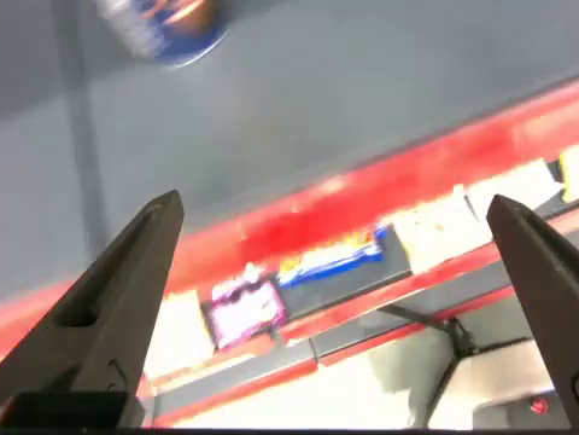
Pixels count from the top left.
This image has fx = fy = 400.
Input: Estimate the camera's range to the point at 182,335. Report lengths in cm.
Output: I'd say 60.6 centimetres.
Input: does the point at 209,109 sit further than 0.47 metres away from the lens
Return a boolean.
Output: False
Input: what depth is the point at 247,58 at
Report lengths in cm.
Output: Maybe 26.3 centimetres.
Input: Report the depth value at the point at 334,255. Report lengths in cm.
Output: The camera is 59.1 centimetres from the point at 334,255.
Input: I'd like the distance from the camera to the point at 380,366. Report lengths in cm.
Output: About 98.6 centimetres from the camera.
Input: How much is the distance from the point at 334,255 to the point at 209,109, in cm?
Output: About 37.9 centimetres.
